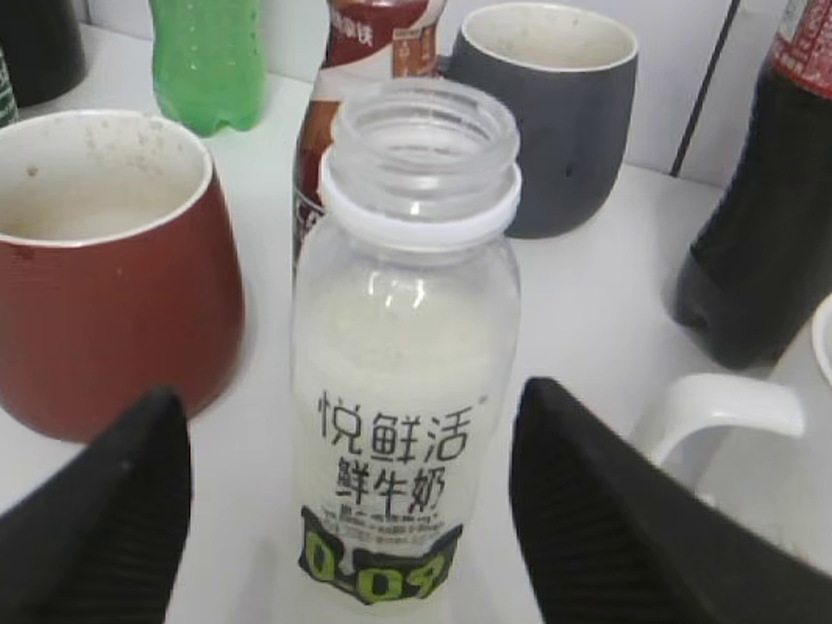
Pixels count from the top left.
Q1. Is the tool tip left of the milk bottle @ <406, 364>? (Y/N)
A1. Y

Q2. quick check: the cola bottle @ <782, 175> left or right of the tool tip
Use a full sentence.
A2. With the gripper as reference, the cola bottle @ <782, 175> sits to the right.

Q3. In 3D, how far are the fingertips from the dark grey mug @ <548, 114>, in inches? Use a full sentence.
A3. Measured at the fingertips, my distance to the dark grey mug @ <548, 114> is 8.9 in.

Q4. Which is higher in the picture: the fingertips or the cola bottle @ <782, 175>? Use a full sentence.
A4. In the picture, the cola bottle @ <782, 175> appears higher than the fingertips.

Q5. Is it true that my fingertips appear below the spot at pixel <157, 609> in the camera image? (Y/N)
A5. N.

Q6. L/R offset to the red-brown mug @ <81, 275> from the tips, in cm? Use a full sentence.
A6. Laterally, the red-brown mug @ <81, 275> lies away from the gripper tips by 7.2 cm to the left.

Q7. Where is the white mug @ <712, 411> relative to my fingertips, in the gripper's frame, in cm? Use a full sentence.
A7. The fingertips will meet the white mug @ <712, 411> after a gripper-frame move of 8.7 cm to the right, 3.1 cm down and 5.4 cm forward.

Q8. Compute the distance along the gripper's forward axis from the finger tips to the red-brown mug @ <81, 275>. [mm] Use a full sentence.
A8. Counting only the direction the gripper points, the red-brown mug @ <81, 275> is ahead of the jaw tips by 92 mm.

